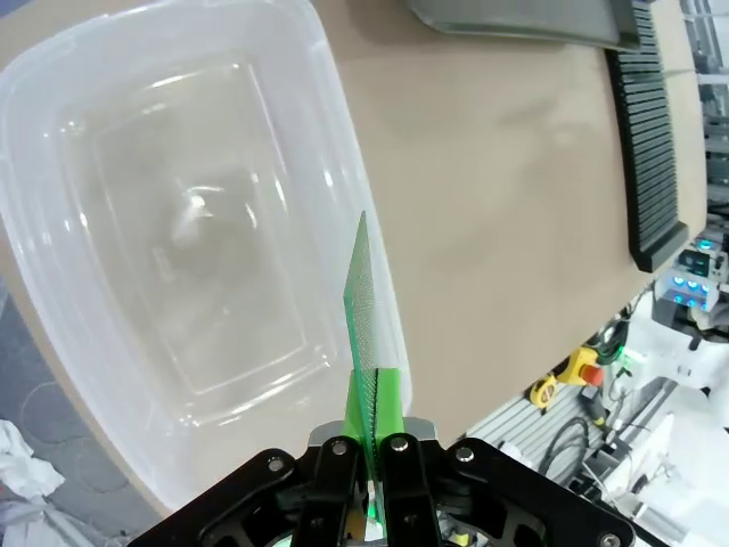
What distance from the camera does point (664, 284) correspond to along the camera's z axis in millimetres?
2419

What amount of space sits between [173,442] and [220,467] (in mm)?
56

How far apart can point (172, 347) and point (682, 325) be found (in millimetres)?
3617

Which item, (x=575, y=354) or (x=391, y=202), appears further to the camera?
(x=575, y=354)

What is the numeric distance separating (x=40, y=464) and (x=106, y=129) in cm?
124.7

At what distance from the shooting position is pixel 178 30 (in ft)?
0.860

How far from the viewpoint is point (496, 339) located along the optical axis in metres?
0.488

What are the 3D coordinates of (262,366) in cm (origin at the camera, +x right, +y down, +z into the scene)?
(-9.2, 7.9, 36.2)

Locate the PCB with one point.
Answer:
[360, 308]

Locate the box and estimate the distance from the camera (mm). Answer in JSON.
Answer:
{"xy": [138, 136], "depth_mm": 272}

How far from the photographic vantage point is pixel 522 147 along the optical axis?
1.435 feet

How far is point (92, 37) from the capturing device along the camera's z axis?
231 mm

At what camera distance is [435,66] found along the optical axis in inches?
14.48

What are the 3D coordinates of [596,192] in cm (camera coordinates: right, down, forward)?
(33.2, -12.5, 51.8)

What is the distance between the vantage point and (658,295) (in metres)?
2.506

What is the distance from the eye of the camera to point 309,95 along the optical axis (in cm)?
32.4

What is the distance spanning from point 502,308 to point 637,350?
0.598 meters

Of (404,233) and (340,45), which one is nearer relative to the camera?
(340,45)

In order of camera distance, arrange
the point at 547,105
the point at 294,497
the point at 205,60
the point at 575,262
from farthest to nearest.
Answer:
the point at 575,262
the point at 547,105
the point at 205,60
the point at 294,497
